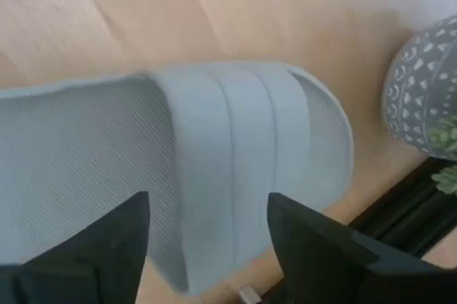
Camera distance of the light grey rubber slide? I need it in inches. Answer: I'd estimate 4.4 inches.
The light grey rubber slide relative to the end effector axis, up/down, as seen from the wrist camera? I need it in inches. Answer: That's 1.0 inches up, gripper frame.
